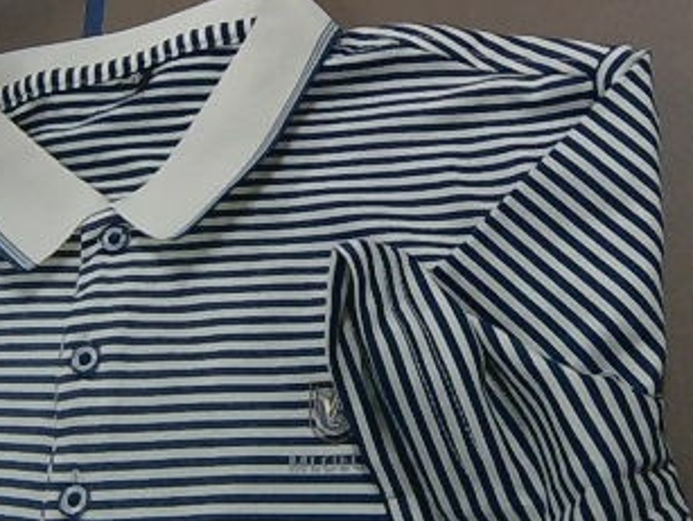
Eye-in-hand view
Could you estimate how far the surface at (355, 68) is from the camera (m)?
0.404 metres.
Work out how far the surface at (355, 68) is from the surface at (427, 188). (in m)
0.061 metres.
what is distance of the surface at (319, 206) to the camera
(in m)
0.390 metres.
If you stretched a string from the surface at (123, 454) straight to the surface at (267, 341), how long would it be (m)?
0.063 metres.
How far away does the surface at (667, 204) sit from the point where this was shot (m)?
0.349 metres.
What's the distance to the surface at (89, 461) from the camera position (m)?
0.379 metres.
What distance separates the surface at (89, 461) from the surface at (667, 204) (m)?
0.220 metres.
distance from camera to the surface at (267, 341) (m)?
0.377 metres.
